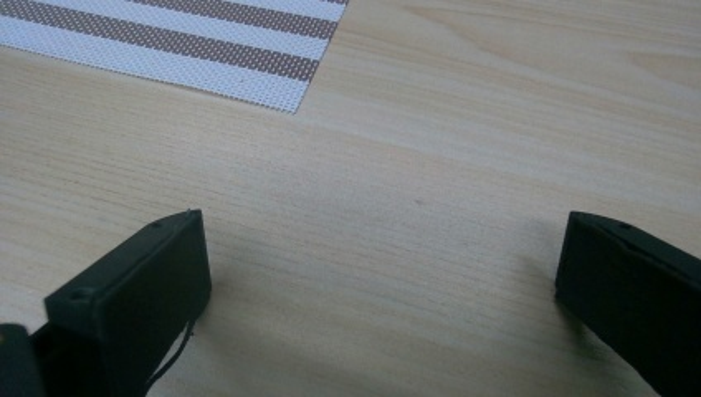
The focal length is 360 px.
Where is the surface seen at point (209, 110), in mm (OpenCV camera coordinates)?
(-48, -30, 123)

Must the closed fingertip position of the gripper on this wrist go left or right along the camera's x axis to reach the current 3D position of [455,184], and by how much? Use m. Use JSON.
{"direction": "right", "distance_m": 0.023}

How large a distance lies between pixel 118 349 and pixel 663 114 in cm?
16.5

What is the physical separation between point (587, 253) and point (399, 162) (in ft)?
0.184

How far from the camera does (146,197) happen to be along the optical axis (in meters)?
0.108

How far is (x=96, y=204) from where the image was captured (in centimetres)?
10.7

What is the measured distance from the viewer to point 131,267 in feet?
0.189

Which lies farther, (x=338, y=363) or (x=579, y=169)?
(x=579, y=169)

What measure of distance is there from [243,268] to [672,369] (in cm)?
9.1

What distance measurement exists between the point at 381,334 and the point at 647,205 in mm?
88

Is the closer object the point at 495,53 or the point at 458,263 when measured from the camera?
the point at 458,263

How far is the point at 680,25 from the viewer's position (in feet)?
0.465

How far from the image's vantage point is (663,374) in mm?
62

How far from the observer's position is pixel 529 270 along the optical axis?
0.319ft

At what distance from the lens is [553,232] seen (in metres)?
0.102

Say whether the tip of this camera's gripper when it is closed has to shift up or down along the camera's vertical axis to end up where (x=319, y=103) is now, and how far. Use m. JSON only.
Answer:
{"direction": "up", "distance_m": 0.039}

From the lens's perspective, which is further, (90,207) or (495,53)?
(495,53)

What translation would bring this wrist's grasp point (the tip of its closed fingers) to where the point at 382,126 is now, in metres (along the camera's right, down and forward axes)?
(0.002, -0.030, 0.007)

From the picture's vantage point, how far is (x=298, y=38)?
13.9cm

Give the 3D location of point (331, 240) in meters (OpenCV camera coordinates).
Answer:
(-0.005, 0.012, 0.101)

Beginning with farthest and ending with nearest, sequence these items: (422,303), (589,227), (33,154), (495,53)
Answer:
1. (495,53)
2. (33,154)
3. (422,303)
4. (589,227)

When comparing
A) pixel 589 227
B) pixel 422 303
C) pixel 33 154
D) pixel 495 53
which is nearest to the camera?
pixel 589 227

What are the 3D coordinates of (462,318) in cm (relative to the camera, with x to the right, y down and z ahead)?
(2.9, 3.1, 9.2)

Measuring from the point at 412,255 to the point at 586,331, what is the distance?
0.154ft

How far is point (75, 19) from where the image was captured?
5.70 inches

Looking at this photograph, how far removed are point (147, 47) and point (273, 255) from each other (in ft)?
0.329

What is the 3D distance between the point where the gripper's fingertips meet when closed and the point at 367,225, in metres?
0.010
